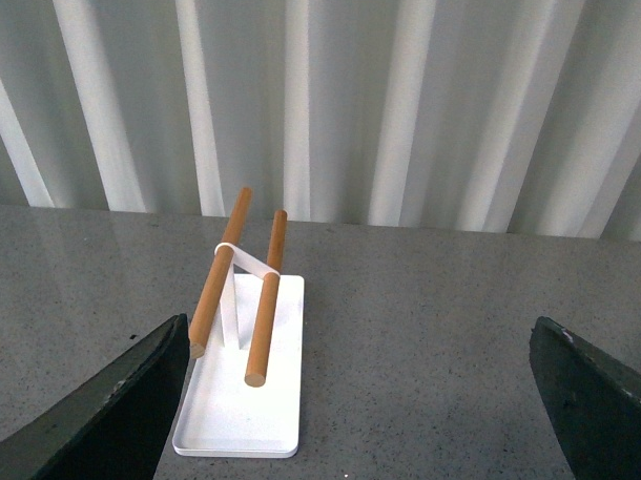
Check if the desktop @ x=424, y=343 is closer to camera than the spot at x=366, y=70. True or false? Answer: True
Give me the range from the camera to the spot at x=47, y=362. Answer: 42.5 centimeters.
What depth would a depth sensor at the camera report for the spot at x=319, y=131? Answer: I'd estimate 62.4 centimeters.
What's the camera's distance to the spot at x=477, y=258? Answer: About 63.7 centimeters.
